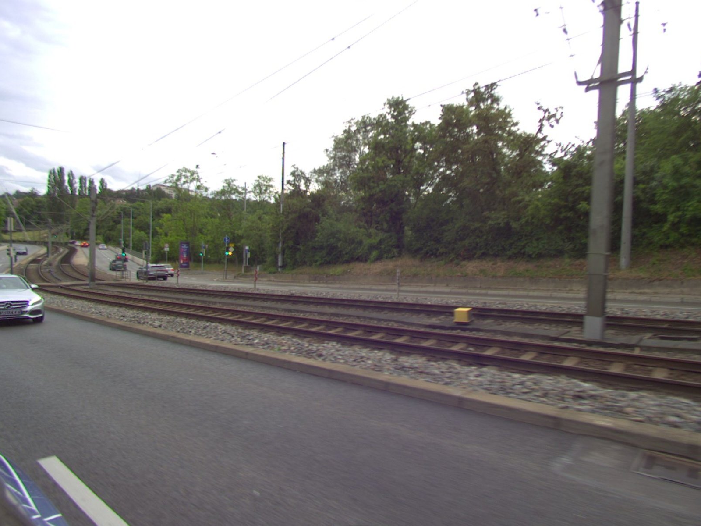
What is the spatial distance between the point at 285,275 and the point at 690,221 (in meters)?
28.5

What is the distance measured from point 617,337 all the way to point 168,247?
221 feet

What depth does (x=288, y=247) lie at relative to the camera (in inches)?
1588

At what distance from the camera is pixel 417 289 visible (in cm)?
2522

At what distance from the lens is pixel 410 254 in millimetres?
31708

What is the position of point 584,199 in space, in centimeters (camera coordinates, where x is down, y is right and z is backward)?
(-301, 1136, -2084)

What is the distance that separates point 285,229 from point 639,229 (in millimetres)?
26440

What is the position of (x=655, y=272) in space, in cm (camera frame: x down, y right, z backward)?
(39, 1292, -1816)

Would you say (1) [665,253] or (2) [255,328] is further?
(1) [665,253]

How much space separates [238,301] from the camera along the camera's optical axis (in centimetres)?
1855

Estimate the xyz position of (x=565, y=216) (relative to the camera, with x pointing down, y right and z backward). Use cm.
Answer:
(-220, 1057, -2116)

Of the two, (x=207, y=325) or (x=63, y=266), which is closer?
(x=207, y=325)

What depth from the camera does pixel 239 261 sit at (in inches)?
2663

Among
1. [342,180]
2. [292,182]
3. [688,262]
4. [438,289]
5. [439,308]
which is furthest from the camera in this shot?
[342,180]

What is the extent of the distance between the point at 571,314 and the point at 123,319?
12.9 m

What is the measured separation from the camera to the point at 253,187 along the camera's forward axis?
67971 mm

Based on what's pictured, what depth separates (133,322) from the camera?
11937mm

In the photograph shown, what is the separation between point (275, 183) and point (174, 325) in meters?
60.1

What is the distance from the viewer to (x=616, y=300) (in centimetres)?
1704

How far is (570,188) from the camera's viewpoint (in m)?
20.7

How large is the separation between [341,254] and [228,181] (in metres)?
37.7

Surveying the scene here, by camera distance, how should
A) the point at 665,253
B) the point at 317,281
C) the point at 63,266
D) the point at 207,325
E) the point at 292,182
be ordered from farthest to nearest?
the point at 63,266, the point at 292,182, the point at 317,281, the point at 665,253, the point at 207,325

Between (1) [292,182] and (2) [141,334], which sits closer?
(2) [141,334]
